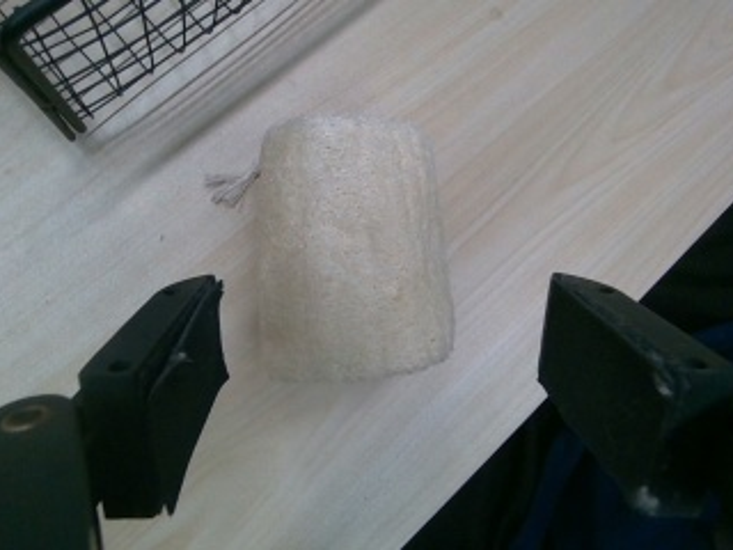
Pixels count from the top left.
farther from camera (the spot at column 147, row 175 vs the spot at column 379, row 198) - the spot at column 147, row 175
farther from camera (the spot at column 227, row 216 vs the loofah near column 351, row 248) - the spot at column 227, row 216
farther from camera (the spot at column 312, row 76 vs the spot at column 138, row 386) - the spot at column 312, row 76
farther from camera (the spot at column 653, row 354 vs the spot at column 530, row 72) - the spot at column 530, row 72
direct distance the loofah near column 351, row 248–the spot at column 138, row 386 - 8.5 cm
the spot at column 653, row 354 / the spot at column 147, row 175 distance - 16.7 cm
the spot at column 312, row 76 → the spot at column 530, row 72 length - 10.3 cm
real distance the spot at column 227, row 216 to the spot at column 379, row 198 - 7.1 cm
